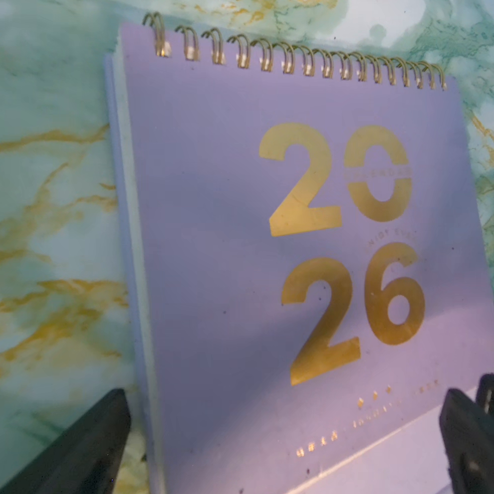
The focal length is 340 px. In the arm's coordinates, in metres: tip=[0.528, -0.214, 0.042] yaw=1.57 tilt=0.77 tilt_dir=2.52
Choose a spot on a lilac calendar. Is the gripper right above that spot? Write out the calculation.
Lilac calendar: pixel (313, 315)
Spot straight below the gripper: (257, 392)
Error right in the picture ≈ 0.021 m
Error up in the picture ≈ 0.021 m
Picture right, in the arm's axes = (cos(yaw), sin(yaw)) = (cos(1.57), sin(1.57)) = (0.001, 1.000)
Picture up, in the arm's axes = (-sin(yaw), cos(yaw)) = (-1.000, 0.001)
Move = error right × picture right + error up × picture up = 0.021 × (0.001, 1.000) + 0.021 × (-1.000, 0.001) = (-0.021, 0.021) m
Target = tip + move = (0.528, -0.214) + (-0.021, 0.021) = (0.507, -0.193) m
Distance to move = √((-0.021)² + 0.021²) = 0.030 m
Lined up (within 0.02 m)? 0.030 ≥ 0.02, so no
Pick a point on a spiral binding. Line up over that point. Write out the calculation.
Spiral binding: pixel (397, 64)
Spot straight below the gripper: (257, 392)
Error right in the picture ≈ 0.070 m
Error up in the picture ≈ 0.122 m
Picture right, in the arm's axes = (cos(yaw), sin(yaw)) = (cos(1.57), sin(1.57)) = (0.001, 1.000)
Picture up, in the arm's axes = (-sin(yaw), cos(yaw)) = (-1.000, 0.001)
Move = error right × picture right + error up × picture up = 0.070 × (0.001, 1.000) + 0.122 × (-1.000, 0.001) = (-0.122, 0.070) m
Target = tip + move = (0.528, -0.214) + (-0.122, 0.070) = (0.406, -0.144) m
Distance to move = √((-0.122)² + 0.070²) = 0.141 m
Lined up before moving (within 0.02 m)? 0.141 ≥ 0.02, so no
